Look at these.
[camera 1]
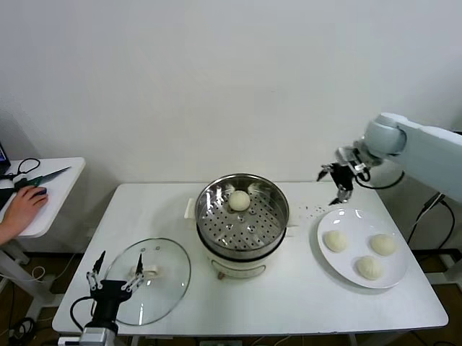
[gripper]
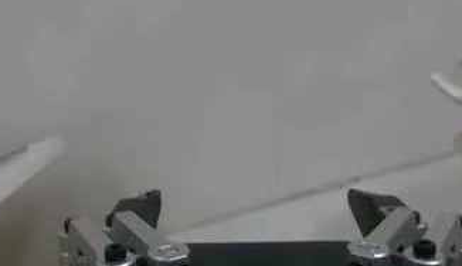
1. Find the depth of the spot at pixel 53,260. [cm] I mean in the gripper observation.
About 78.0 centimetres
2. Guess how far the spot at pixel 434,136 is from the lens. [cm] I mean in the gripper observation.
About 68.6 centimetres
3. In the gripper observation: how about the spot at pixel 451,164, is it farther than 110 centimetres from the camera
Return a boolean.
False
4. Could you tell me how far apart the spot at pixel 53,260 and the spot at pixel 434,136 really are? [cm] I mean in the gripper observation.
About 63.1 centimetres
